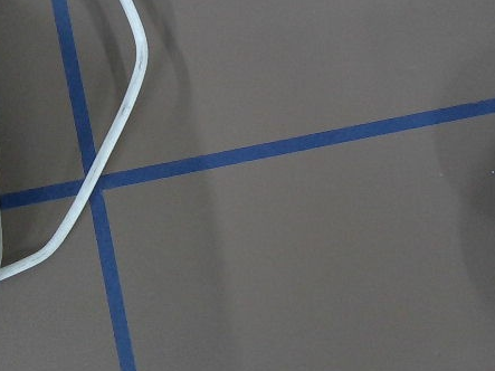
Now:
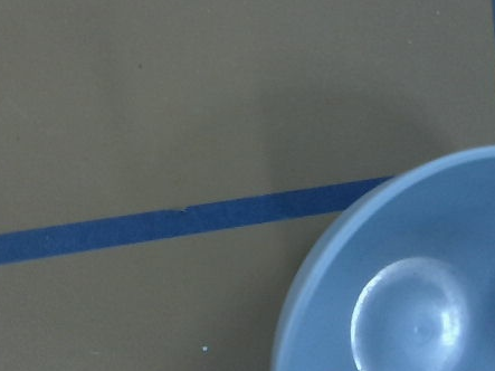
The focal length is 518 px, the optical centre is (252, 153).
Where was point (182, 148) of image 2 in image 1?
[472, 73]
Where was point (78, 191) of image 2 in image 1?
[426, 96]
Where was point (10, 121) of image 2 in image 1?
[393, 65]
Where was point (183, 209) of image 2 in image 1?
[475, 103]
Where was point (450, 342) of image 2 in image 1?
out of view
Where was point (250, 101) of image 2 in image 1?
out of view
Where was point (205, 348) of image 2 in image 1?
[491, 173]
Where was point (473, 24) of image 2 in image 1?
out of view
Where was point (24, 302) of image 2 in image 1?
[405, 151]
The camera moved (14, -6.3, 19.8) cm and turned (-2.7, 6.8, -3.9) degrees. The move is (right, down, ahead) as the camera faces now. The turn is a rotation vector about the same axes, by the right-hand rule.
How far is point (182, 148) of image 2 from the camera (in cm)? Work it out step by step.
In image 1: (472, 73)
Lens distortion: small
With the camera's turn undone = (472, 73) rotated by (2.7, -6.8, 3.9) degrees = (409, 64)
Parallax in x = 409 − 182 = 227 px
Pixels from centre = 409 − 252 = 157 px
Depth = (focal length × move right − pixels from centre × move ahead) ÷ parallax = (518 × 14 − 157 × 19.8) ÷ 227 = (7252 − 3108.6) ÷ 227 = 4143.4 ÷ 227 = 18.3 cm
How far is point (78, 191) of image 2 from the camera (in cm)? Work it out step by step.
In image 1: (426, 96)
Lens distortion: small
With the camera's turn undone = (426, 96) rotated by (2.7, -6.8, 3.9) degrees = (365, 83)
Parallax in x = 365 − 78 = 287 px
Pixels from centre = 365 − 252 = 113 px
Depth = (focal length × move right − pixels from centre × move ahead) ÷ parallax = (518 × 14 − 113 × 19.8) ÷ 287 = (7252 − 2237.4) ÷ 287 = 5014.6 ÷ 287 = 17.5 cm
